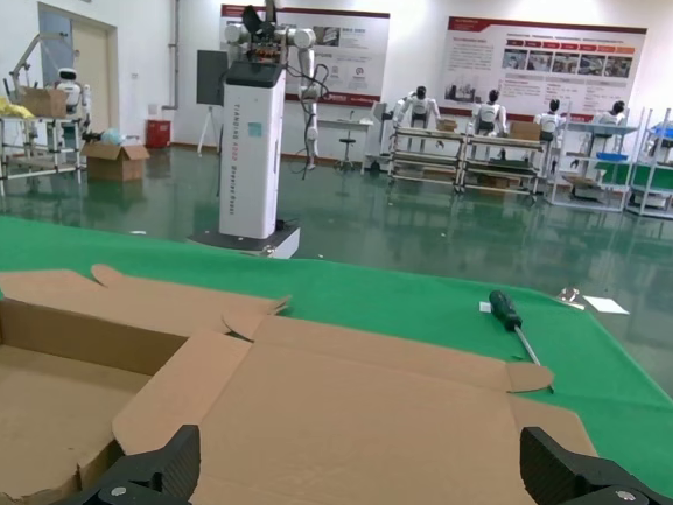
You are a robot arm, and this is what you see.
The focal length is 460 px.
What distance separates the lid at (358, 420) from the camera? ~1.1 feet
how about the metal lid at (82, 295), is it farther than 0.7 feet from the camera No metal lid visible
